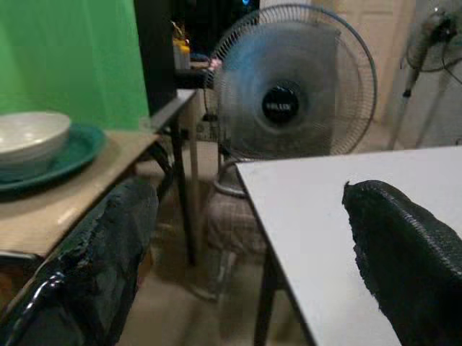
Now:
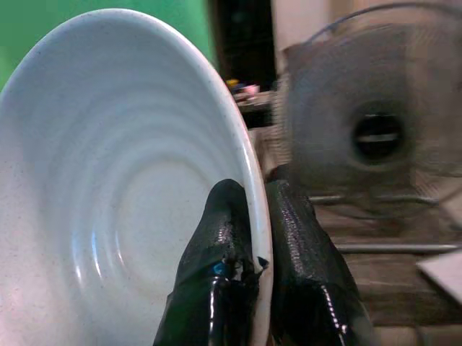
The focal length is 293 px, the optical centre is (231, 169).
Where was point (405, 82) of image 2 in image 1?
[303, 67]
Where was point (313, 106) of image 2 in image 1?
[237, 73]
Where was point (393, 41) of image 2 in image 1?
[299, 34]
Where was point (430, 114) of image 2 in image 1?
[316, 95]
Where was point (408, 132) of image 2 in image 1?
[300, 106]
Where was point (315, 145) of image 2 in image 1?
[234, 105]
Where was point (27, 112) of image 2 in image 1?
out of view
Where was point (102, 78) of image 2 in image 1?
out of view
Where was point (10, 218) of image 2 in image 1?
out of view
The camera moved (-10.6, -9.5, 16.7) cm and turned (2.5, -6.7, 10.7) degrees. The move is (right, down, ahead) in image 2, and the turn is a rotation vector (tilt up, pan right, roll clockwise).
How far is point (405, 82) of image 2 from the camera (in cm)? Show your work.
In image 1: (303, 67)
Lens distortion: small
Without the rotation = (303, 67) rotated by (-2.5, 6.7, -10.7) degrees = (319, 63)
Disparity in x = 319 - 405 = -86 px
Pixels from centre = 319 - 231 = 88 px
Depth = (focal length * move right - pixels from centre * move ahead) / disparity = (293 * (-10.6) - 88 * 16.7) / (-86) = (-3105.8 - 1469.6) / (-86) = -4575.4 / (-86) = 53.2 cm
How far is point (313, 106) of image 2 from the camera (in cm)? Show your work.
In image 1: (237, 73)
Lens distortion: small
Without the rotation = (237, 73) rotated by (-2.5, 6.7, -10.7) degrees = (254, 84)
Disparity in x = 254 - 313 = -59 px
Pixels from centre = 254 - 231 = 23 px
Depth = (focal length * move right - pixels from centre * move ahead) / disparity = (293 * (-10.6) - 23 * 16.7) / (-59) = (-3105.8 - 384.1) / (-59) = -3489.9 / (-59) = 59.2 cm
